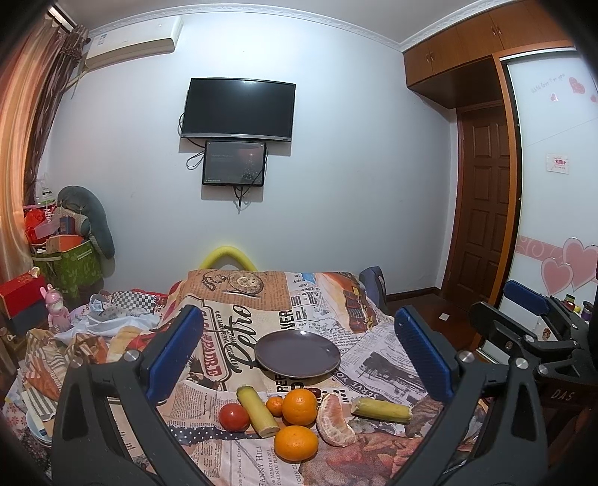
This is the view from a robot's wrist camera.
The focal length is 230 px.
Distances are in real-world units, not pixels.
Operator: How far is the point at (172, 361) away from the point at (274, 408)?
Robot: about 33.1 cm
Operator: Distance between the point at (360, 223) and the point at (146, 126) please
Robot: about 176.7 cm
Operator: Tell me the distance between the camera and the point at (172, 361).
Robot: about 7.5 cm
